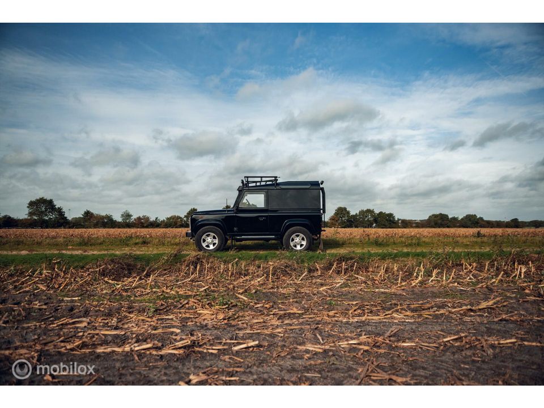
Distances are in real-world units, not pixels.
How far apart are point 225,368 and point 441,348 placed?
2923mm

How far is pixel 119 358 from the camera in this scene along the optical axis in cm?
405

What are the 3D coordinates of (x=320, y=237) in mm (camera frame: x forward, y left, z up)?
(13188, -2035, -1416)

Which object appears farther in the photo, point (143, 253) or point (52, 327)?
point (143, 253)

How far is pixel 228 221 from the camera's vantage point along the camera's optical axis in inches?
515

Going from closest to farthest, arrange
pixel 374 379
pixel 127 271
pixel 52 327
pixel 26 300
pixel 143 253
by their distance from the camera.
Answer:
1. pixel 374 379
2. pixel 52 327
3. pixel 26 300
4. pixel 127 271
5. pixel 143 253

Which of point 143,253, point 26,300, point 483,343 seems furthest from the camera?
point 143,253

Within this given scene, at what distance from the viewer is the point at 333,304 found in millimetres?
6480

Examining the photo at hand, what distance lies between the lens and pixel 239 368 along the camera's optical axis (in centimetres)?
376

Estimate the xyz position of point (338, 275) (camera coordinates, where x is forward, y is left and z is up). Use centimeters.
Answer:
(914, -192, -207)

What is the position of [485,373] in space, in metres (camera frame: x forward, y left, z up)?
(3.61, -2.46, -1.95)

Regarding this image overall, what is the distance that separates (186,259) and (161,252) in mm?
3785

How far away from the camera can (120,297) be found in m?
7.12

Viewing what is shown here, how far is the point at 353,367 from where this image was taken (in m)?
3.77

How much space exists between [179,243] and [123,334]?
12.6 m

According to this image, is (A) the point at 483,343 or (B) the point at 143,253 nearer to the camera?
(A) the point at 483,343

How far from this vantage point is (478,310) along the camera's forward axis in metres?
6.04

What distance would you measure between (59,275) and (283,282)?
625 centimetres

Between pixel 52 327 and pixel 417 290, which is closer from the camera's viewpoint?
pixel 52 327

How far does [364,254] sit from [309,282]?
280cm

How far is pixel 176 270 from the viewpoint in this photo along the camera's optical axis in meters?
9.32

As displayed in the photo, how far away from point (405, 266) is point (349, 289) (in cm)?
276

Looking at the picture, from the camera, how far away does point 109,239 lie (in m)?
18.6
